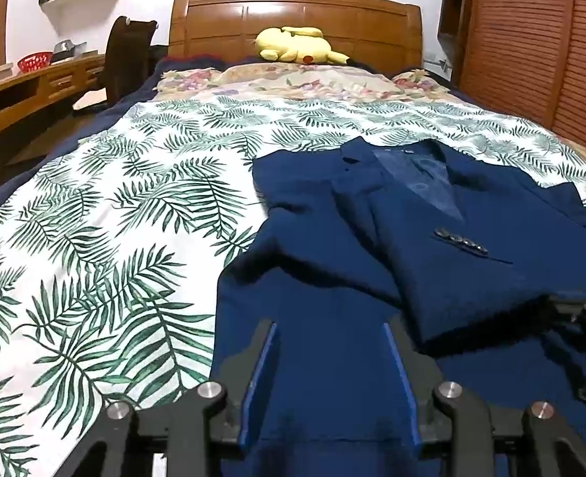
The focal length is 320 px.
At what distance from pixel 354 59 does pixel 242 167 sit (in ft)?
4.900

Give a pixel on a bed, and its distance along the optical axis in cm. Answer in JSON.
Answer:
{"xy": [92, 236], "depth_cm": 29.0}

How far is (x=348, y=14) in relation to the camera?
4.798 ft

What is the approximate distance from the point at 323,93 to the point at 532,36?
3.021ft

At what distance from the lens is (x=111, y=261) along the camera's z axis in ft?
0.832

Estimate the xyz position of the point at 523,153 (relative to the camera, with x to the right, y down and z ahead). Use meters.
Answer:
(0.510, -0.199, 0.553)

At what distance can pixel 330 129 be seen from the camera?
2.029 feet

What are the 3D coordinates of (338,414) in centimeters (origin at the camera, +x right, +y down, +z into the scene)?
(2.1, 8.8, 14.0)

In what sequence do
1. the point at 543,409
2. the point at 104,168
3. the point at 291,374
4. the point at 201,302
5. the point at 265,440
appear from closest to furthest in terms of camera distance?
1. the point at 543,409
2. the point at 265,440
3. the point at 291,374
4. the point at 201,302
5. the point at 104,168

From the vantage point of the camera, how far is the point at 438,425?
0.201 ft

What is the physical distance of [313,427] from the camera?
0.133 m

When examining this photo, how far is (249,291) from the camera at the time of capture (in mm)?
216

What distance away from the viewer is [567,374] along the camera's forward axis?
0.142 metres

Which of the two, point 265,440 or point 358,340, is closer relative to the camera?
point 265,440

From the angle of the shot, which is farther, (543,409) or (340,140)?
(340,140)

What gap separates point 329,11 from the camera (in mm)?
1449

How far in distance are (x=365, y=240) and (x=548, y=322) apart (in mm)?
164

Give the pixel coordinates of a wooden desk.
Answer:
(0, 96)

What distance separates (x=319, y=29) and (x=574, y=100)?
1.330 metres
